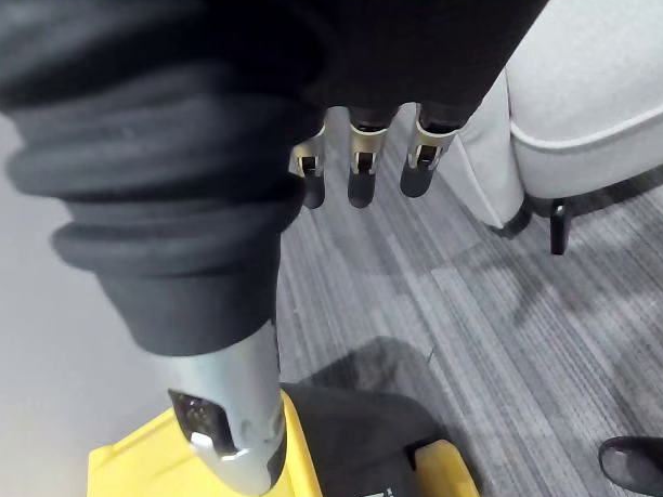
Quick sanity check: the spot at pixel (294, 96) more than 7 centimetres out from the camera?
No.
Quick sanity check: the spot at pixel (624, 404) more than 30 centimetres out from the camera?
Yes.
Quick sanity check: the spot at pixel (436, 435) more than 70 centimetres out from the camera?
No.
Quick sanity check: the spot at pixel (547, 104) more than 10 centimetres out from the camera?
Yes.
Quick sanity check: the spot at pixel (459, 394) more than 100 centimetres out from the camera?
No.
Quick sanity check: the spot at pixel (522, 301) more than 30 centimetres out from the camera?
Yes.
